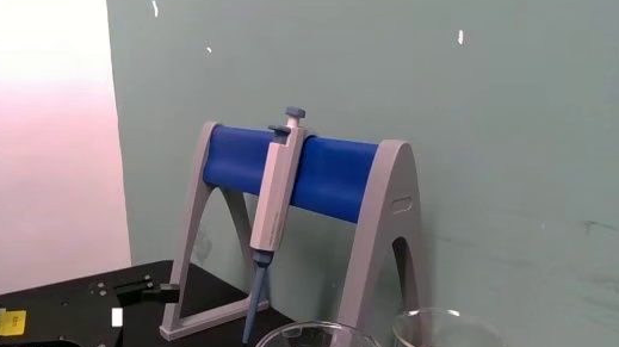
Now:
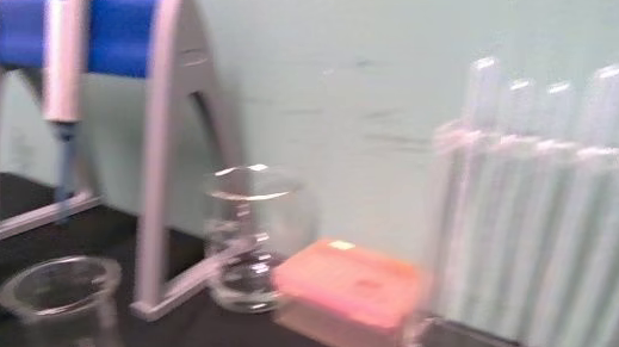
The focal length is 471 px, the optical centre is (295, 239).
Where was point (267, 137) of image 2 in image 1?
[460, 279]
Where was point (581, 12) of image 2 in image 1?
out of view
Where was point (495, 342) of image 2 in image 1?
out of view
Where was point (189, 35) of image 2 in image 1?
[401, 185]
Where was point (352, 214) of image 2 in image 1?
out of view
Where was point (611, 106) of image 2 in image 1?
out of view
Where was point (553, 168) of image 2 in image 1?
out of view
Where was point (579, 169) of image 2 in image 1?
out of view
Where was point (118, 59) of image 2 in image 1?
[324, 198]
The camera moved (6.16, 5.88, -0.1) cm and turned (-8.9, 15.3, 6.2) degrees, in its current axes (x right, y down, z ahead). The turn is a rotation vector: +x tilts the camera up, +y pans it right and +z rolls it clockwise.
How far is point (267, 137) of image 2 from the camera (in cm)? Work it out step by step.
Match in image 1: (460, 279)
Lens distortion: small
Without the rotation = (460, 279) rotated by (8.9, -15.3, -6.2) degrees = (327, 195)
Shift in x = 327 − 267 = 60 px
Pixels from centre = 327 − 295 = 32 px
Depth = (focal length × move right − pixels from centre × move ahead) / shift = (471 × 6.16 − 32 × (-0.1)) / 60 = (2901.36 − (-3.2)) / 60 = 2904.56 / 60 = 48.4 cm
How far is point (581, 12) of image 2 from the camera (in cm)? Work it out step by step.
Match in image 1: out of view, so can't triangulate
Estimated depth ≈ 29.9 cm
